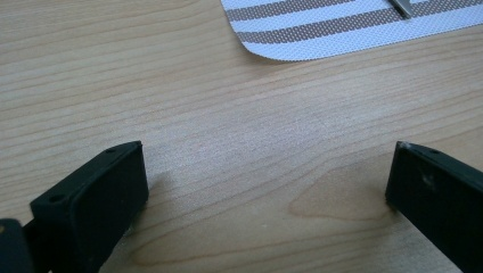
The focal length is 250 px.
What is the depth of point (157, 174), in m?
0.10
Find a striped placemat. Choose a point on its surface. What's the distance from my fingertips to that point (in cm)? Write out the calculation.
Where the fingertips would meet: pixel (262, 153), depth ≈ 11.4 cm
Striped placemat: pixel (288, 30), depth ≈ 13.6 cm
Ahead = object depth - fingertip depth = 13.6 - 11.4 = 2.2 cm
Right of the fingertips ≈ 1.6 cm
Down from the fingertips ≈ -6.6 cm
Distance = √(ahead² + right² + down²) = √(2.2² + 1.6² + (-6.6)²) = 7.1 cm
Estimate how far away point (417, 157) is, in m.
0.07
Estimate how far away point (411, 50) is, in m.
0.13
